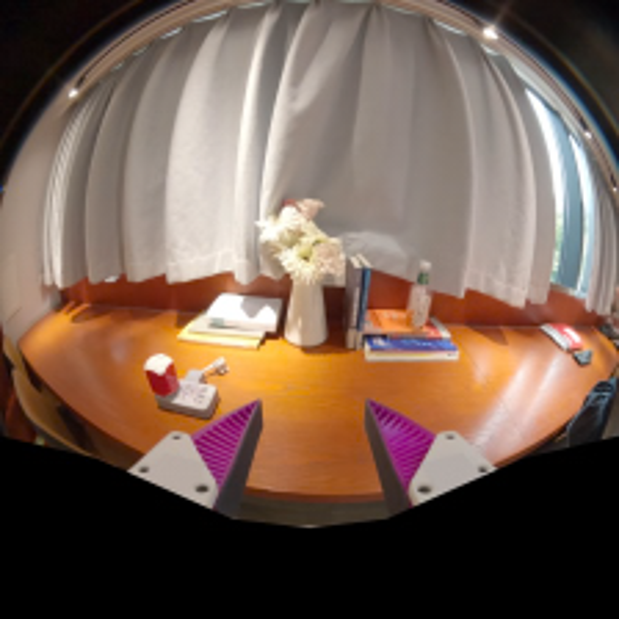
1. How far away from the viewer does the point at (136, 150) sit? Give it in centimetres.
51.4 cm
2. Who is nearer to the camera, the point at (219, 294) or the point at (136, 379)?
the point at (136, 379)
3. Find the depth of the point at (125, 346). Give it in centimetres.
62.8 cm
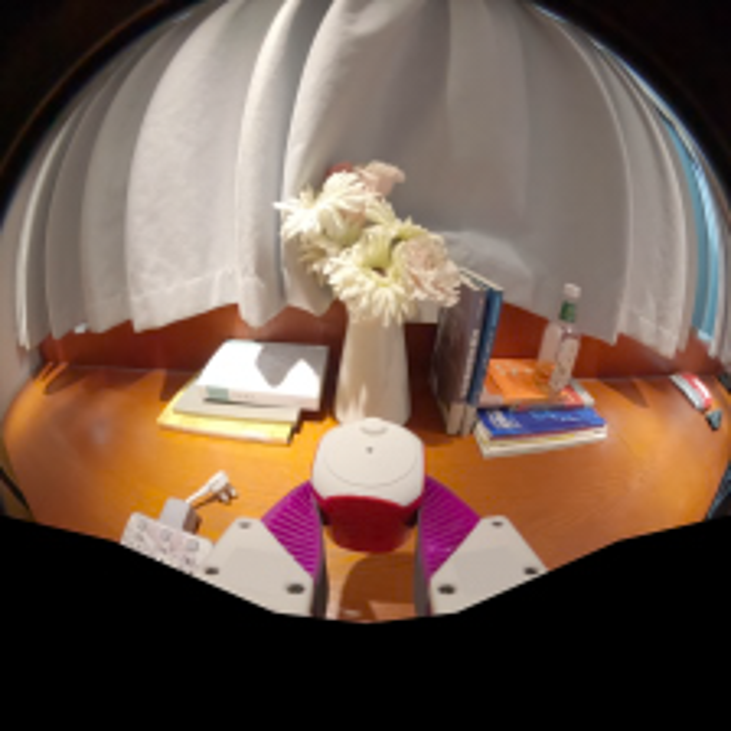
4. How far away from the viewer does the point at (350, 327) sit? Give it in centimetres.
41.1 cm
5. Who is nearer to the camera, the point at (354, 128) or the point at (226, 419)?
the point at (354, 128)
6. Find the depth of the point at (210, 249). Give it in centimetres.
43.8 cm
